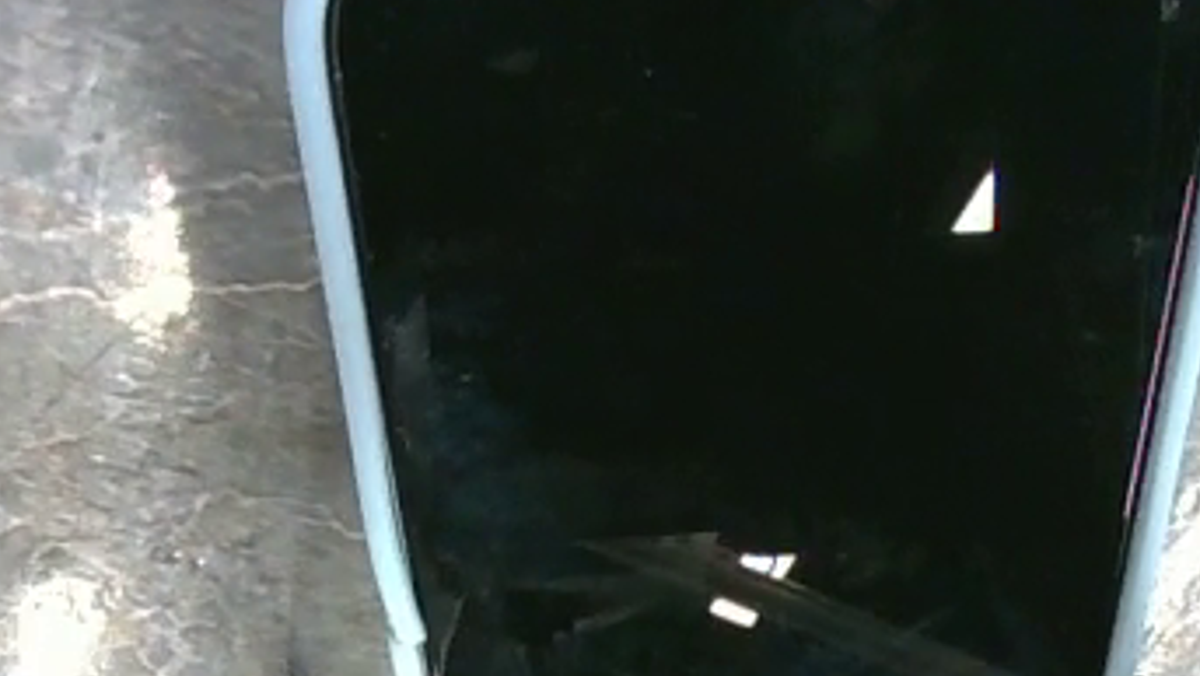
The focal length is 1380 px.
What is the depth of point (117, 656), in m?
0.146
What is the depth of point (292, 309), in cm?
12.5
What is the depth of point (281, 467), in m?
0.134
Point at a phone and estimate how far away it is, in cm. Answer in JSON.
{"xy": [771, 173], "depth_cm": 10.9}
